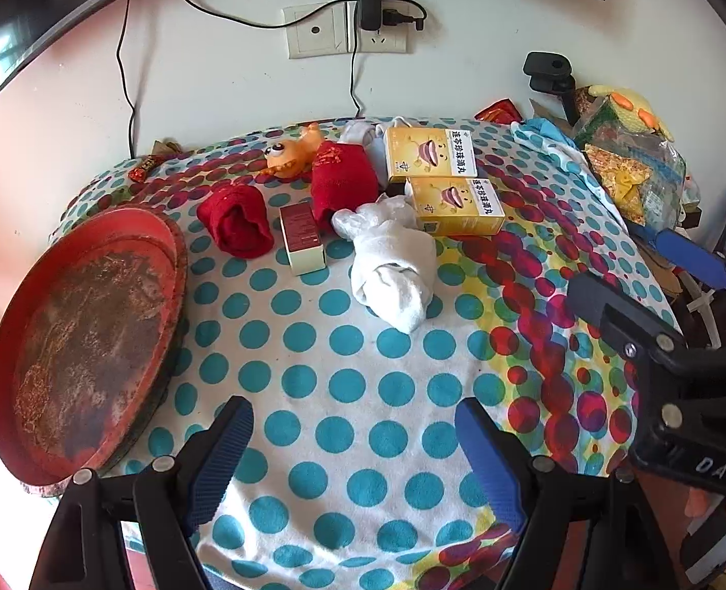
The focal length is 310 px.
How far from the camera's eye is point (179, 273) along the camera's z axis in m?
0.211

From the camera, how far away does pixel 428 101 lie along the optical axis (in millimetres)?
426

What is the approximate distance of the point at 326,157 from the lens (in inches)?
10.80

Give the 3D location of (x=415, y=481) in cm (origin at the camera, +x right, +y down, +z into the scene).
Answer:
(3.3, 11.2, 16.3)

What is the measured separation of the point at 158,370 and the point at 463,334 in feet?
0.704

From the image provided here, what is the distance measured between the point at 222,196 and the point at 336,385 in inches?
7.19

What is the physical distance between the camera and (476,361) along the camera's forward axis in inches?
8.22

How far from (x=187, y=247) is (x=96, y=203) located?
0.225 metres

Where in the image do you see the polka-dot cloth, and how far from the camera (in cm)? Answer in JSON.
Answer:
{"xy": [358, 368], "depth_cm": 20.7}

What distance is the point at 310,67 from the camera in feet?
1.170

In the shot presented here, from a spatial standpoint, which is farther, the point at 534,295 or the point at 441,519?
the point at 534,295

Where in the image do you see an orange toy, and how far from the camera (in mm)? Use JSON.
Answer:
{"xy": [289, 154], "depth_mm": 305}

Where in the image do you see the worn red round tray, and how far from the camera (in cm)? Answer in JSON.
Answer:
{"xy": [84, 337], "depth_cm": 21.6}

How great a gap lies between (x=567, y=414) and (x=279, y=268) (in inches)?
10.21

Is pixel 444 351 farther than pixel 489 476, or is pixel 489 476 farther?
pixel 444 351

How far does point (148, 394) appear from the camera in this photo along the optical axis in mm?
157

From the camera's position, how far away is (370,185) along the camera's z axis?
10.70 inches

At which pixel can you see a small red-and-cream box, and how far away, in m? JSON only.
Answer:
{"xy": [302, 241], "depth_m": 0.238}

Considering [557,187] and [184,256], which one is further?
[557,187]

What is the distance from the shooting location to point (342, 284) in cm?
24.9

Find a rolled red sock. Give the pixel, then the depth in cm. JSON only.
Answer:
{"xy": [236, 220], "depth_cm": 23.4}

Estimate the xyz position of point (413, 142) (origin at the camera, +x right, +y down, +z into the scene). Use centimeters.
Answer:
(4.7, -14.2, 26.5)
